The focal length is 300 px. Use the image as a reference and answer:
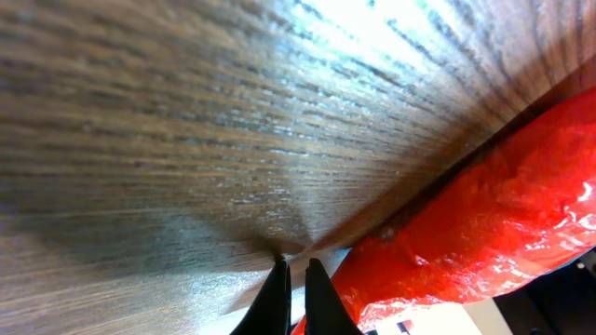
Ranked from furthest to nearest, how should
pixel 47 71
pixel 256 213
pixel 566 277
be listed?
pixel 566 277 > pixel 256 213 > pixel 47 71

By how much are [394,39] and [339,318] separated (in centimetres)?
5.2

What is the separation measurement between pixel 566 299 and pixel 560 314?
10mm

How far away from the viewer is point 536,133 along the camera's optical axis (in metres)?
0.078

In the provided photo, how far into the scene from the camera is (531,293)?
7.26 inches

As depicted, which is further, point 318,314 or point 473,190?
point 473,190

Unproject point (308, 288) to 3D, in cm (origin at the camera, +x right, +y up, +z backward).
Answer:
(0.2, -3.0, -7.5)

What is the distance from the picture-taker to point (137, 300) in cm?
6.8

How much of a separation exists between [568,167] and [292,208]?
66mm

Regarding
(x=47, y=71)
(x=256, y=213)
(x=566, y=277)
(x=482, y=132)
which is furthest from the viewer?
(x=566, y=277)

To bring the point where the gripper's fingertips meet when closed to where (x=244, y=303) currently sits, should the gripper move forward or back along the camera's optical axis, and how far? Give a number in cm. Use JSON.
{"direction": "forward", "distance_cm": 3.1}

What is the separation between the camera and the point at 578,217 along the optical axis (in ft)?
0.239

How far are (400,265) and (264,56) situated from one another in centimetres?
8.7

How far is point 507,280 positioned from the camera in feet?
0.286

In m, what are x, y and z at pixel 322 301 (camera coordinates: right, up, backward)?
(0.005, -0.030, -0.067)

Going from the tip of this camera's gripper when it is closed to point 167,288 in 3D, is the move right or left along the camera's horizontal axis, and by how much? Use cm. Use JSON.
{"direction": "left", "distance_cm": 2.9}

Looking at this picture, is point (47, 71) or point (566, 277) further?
point (566, 277)

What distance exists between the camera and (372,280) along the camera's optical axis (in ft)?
0.334

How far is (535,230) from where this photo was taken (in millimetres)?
76

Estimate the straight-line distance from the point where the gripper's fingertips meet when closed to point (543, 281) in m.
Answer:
0.185

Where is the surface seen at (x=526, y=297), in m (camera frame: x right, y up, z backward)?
(0.140, -0.079, -0.183)

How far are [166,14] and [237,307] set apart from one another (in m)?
0.126

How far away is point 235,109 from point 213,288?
0.231 feet

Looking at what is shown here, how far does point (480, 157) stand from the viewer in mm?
90

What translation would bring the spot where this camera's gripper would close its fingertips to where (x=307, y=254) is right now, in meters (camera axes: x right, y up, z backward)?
(0.004, 0.004, -0.007)

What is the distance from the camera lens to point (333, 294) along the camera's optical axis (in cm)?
7.1

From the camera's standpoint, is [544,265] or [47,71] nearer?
[47,71]
